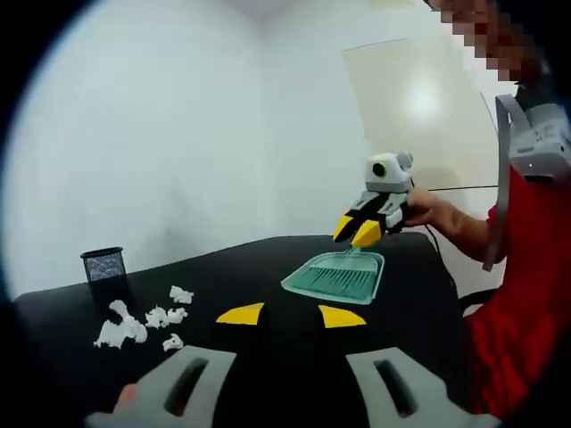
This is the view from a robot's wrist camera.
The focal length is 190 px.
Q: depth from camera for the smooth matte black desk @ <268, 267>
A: 40.2 cm
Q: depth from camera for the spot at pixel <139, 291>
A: 26.0 cm
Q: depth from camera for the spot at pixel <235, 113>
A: 77.1 cm
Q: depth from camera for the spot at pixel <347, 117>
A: 68.7 cm
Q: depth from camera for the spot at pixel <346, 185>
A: 73.6 cm
